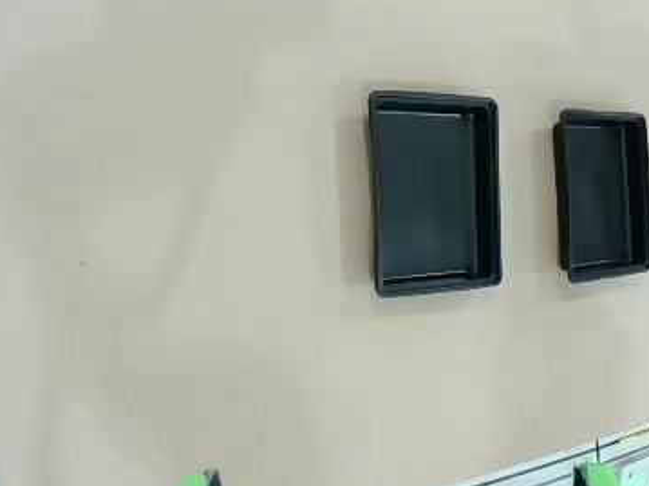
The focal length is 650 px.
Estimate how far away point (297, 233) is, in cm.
57.9
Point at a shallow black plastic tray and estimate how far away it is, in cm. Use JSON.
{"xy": [601, 147], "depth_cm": 73.2}
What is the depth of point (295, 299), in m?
0.584
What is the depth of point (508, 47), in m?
0.666
